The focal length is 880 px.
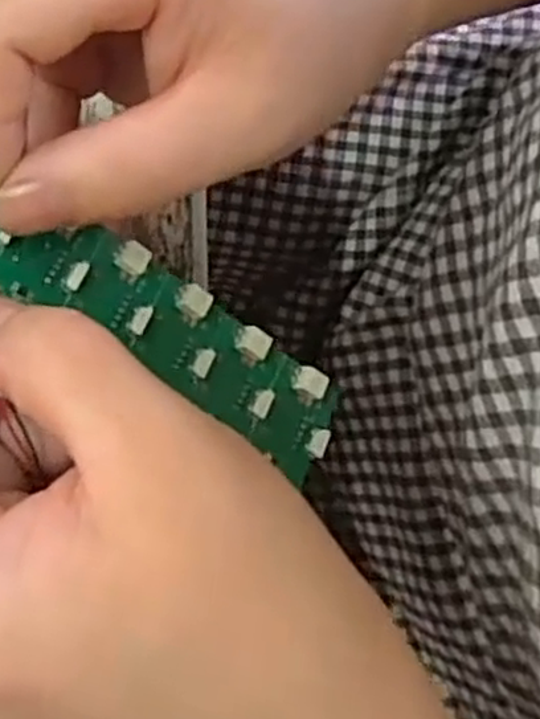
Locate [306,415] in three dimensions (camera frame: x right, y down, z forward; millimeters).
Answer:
(8, 13, 241)

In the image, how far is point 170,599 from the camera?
0.161 m

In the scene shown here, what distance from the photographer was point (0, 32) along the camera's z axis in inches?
6.11

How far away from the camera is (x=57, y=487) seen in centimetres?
17.0

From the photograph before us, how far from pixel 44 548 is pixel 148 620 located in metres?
0.021

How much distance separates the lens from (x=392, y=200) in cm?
41.2

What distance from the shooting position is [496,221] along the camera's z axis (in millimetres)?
294

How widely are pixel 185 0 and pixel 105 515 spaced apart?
0.328ft

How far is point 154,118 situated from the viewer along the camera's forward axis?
17.5 centimetres

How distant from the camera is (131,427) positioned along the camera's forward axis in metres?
0.167

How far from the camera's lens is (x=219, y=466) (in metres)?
0.171

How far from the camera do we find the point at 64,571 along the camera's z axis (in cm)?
15.7

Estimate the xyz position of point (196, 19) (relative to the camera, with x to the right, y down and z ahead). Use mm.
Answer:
(-14, -70, 172)

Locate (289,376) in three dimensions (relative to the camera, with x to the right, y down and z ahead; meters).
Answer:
(0.004, 0.003, 0.237)
